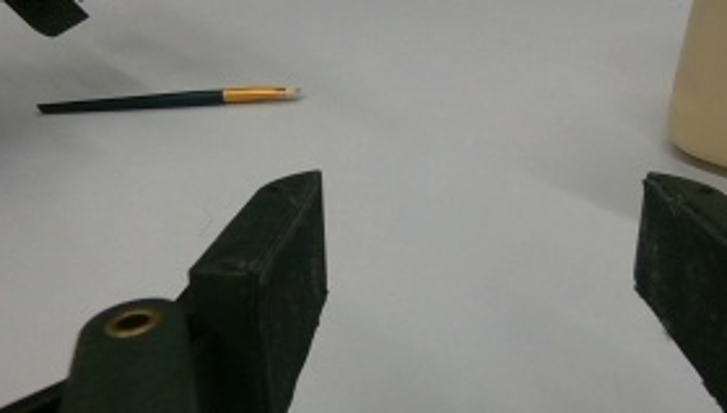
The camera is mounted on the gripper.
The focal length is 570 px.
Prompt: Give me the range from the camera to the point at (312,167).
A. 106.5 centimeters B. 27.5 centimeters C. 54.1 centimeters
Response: B.

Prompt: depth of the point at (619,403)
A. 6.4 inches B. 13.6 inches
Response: A.

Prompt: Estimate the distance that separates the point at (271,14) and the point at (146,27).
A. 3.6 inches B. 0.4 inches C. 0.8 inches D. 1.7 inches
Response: A.

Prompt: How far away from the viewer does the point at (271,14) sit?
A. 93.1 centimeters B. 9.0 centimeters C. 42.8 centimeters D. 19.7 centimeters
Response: C.

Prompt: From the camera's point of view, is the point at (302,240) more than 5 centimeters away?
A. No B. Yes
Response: B.

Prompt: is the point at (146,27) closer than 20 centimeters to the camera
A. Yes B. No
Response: B.

